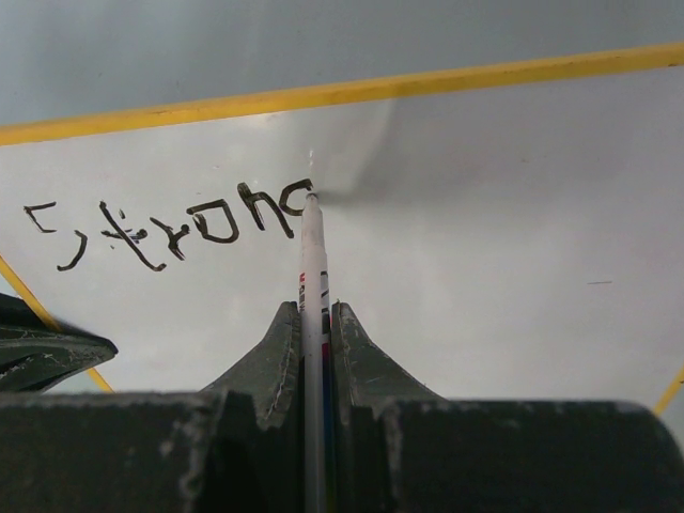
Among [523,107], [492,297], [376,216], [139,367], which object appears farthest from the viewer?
[139,367]

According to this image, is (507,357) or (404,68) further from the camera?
(404,68)

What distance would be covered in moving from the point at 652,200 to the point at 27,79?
1.617 ft

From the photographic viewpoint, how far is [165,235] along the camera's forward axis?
193 millimetres

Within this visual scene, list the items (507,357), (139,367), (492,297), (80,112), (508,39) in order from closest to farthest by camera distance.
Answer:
(492,297) < (507,357) < (139,367) < (508,39) < (80,112)

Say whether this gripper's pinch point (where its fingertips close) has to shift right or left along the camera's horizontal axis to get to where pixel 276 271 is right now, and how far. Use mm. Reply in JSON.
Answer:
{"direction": "left", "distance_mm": 22}

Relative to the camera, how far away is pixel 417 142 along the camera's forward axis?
0.16 m

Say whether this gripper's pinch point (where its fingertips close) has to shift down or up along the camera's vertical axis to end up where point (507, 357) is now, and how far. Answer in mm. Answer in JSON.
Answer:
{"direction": "down", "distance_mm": 33}

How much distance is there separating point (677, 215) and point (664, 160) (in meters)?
0.03

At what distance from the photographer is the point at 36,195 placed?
0.588ft

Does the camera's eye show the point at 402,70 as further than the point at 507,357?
Yes

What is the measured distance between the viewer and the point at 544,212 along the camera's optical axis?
0.18 metres

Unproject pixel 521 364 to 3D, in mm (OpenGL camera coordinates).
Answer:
(91, -56, -239)

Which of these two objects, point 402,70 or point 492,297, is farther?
point 402,70

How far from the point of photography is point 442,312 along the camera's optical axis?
217 millimetres

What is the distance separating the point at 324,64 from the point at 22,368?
31.0 centimetres

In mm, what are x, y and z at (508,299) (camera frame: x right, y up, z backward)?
(75, -20, -212)

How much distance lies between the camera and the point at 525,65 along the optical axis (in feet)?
0.50

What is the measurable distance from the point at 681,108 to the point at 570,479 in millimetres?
174

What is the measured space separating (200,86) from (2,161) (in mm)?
253

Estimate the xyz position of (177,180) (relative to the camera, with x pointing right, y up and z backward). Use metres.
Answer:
(-0.063, 0.029, -0.174)

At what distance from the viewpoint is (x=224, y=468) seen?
32mm

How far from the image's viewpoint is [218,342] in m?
0.24

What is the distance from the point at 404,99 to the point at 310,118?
0.03m

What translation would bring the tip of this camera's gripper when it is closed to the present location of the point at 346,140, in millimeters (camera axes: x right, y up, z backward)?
(9, 59, -15)

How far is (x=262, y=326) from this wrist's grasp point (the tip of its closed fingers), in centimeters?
8.7

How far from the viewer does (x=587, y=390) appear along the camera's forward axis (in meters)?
0.25
